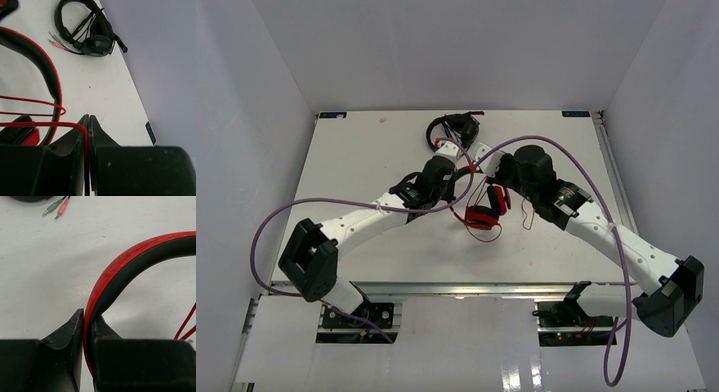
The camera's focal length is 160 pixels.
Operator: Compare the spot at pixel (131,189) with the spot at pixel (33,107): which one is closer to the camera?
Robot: spot at pixel (131,189)
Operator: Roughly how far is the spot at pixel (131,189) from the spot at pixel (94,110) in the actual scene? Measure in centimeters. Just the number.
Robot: 47.2
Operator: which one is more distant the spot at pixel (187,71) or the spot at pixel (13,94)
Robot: spot at pixel (187,71)
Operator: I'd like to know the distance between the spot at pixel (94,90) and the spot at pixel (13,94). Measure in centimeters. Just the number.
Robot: 23.8
